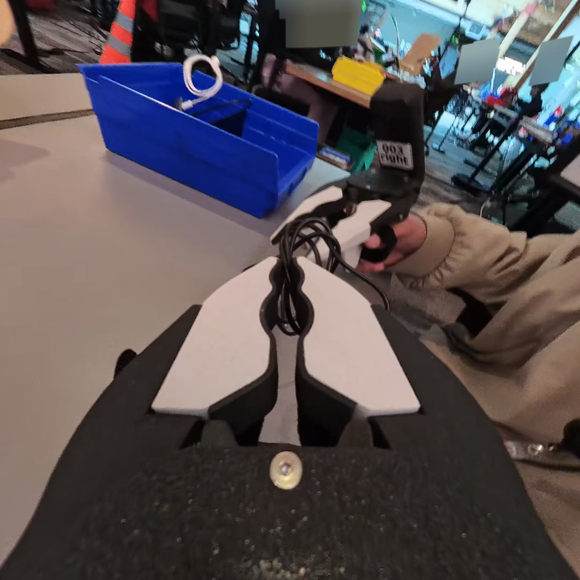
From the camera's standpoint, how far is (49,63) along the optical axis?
7.283 feet

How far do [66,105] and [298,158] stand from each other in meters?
0.419

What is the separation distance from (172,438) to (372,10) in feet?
17.845

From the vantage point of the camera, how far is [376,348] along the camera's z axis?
79mm

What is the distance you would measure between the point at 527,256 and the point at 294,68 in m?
1.614

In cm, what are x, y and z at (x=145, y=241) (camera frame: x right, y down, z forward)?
(-16.4, -5.6, 30.8)

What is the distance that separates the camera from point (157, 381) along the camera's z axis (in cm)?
7.0

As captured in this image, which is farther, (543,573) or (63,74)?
(63,74)

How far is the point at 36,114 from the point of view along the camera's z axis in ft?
1.376

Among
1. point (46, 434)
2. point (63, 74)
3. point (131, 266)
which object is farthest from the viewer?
point (63, 74)

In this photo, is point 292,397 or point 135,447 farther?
point 292,397

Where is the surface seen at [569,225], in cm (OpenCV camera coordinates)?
(188.9, -43.9, 181.5)

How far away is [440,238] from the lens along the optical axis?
1.116 ft

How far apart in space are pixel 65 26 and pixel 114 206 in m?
4.694

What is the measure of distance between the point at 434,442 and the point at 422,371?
0.060ft

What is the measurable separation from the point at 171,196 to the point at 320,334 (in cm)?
37.4

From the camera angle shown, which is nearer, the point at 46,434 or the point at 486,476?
the point at 486,476

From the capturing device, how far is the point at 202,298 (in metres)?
0.277

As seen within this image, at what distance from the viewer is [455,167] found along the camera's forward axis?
380.4 cm

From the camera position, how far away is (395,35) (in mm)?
3745

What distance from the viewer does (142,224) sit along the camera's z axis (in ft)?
1.070

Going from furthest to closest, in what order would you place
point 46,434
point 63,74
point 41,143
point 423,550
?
1. point 63,74
2. point 41,143
3. point 46,434
4. point 423,550

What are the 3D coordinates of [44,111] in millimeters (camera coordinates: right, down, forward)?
(-397, -290, 432)
